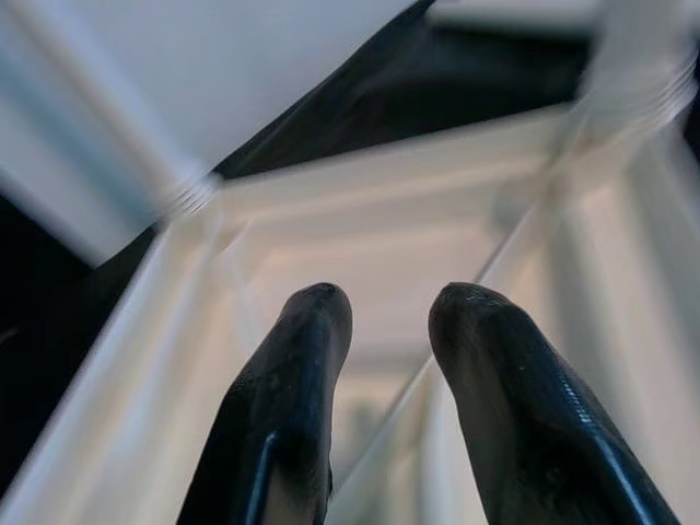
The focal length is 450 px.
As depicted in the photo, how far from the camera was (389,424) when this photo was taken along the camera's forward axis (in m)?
0.17

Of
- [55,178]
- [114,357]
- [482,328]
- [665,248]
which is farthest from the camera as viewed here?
[55,178]

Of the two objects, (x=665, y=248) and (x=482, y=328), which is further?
(x=665, y=248)

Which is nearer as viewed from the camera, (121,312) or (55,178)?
(121,312)

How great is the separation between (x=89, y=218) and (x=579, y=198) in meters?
0.37

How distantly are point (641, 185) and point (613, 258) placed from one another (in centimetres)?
3.8

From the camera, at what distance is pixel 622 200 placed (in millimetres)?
192

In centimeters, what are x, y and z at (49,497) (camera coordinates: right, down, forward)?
(-13.8, 10.6, 19.9)

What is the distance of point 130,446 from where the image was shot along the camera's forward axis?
0.21 meters

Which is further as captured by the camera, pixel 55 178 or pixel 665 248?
pixel 55 178

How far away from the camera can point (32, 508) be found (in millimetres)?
198

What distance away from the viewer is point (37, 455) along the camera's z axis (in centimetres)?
21.5

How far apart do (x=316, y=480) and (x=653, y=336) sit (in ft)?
0.49

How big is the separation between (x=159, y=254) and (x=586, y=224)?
0.24 meters

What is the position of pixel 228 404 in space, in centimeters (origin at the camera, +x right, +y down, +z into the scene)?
(-1.8, 2.1, 6.4)

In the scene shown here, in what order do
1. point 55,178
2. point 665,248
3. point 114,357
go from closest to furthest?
point 665,248 < point 114,357 < point 55,178

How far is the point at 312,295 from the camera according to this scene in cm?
8.9

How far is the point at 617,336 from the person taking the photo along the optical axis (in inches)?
6.50

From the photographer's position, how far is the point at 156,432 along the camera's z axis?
21.0 centimetres

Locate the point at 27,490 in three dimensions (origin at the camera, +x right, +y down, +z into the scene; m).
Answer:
(-0.151, 0.106, 0.204)

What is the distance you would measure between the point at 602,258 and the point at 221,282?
195mm

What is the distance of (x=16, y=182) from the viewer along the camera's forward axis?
340 millimetres
